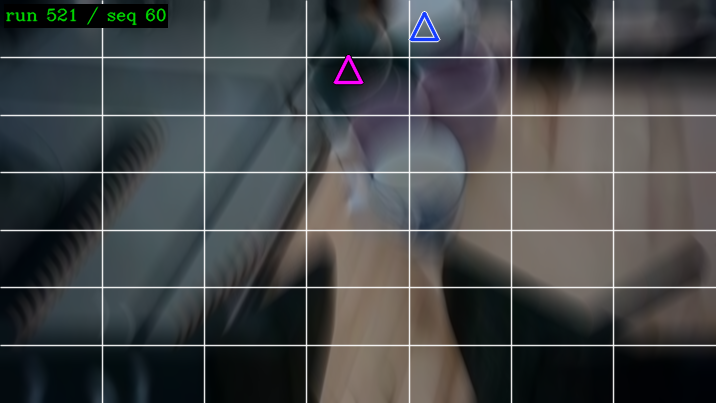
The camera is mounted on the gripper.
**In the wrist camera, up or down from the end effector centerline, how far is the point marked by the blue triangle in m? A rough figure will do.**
Up 0.11 meters.

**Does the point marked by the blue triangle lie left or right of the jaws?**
Right.

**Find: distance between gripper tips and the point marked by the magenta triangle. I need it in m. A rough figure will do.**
0.41 meters.

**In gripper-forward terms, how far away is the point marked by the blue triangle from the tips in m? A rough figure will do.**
0.36 meters.

